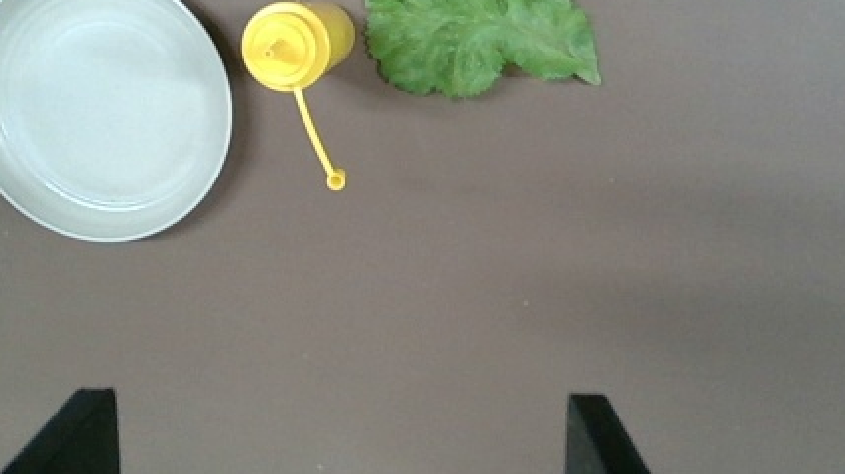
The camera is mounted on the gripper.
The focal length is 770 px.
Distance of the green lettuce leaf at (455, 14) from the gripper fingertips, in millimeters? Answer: Something like 385 millimeters.
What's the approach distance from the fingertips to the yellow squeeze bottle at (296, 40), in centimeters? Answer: 23.8 centimeters or so.
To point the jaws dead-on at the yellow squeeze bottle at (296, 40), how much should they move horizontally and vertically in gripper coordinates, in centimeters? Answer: Go 3.9 centimeters left and 7.9 centimeters up.
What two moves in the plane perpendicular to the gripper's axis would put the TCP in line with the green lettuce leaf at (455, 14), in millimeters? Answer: Go 52 millimeters right and 97 millimeters up.
